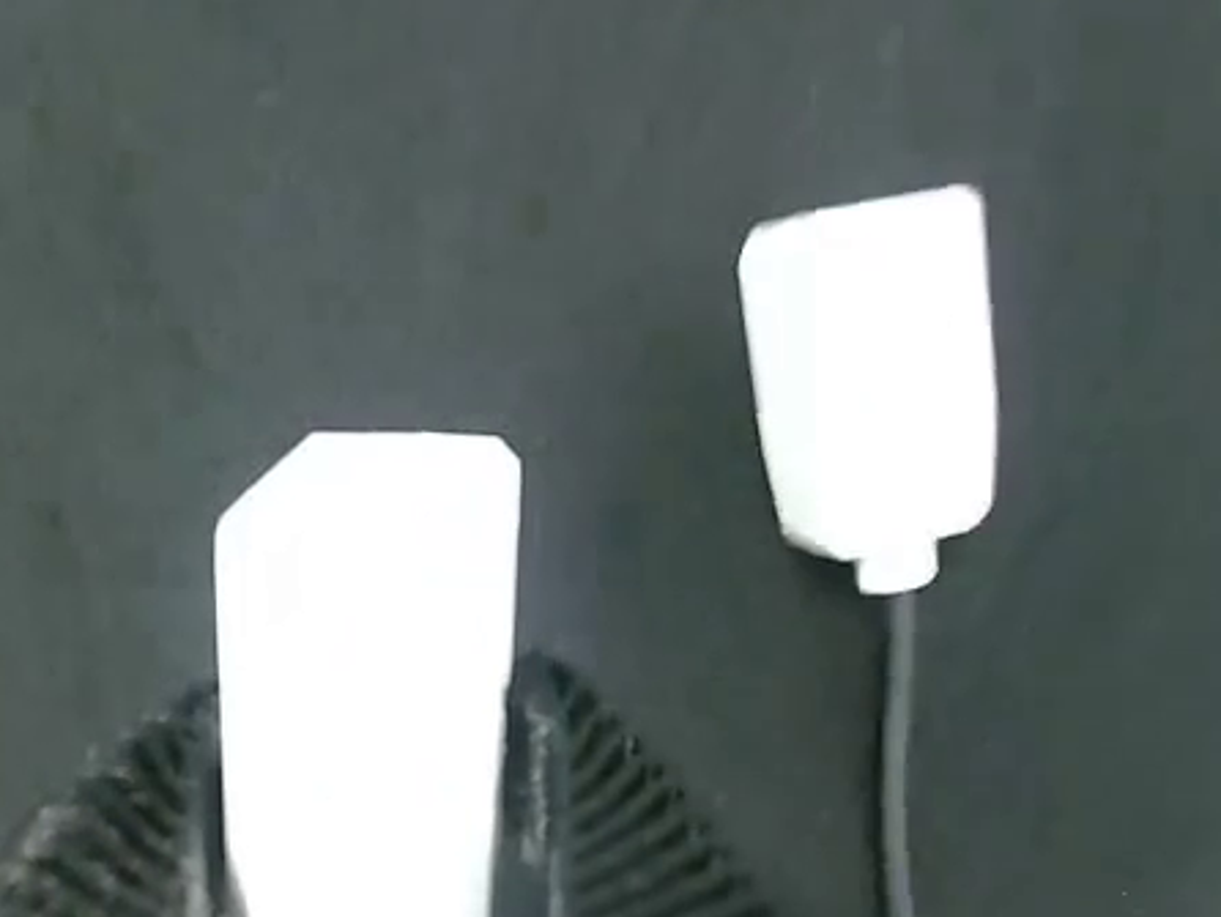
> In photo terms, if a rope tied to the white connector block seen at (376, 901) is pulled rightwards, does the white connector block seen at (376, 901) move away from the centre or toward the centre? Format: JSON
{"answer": "toward the centre"}
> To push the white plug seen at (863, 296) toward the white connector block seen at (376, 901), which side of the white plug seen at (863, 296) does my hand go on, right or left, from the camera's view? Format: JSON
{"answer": "right"}
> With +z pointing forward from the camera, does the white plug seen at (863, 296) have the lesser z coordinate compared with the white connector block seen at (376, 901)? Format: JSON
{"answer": "no"}
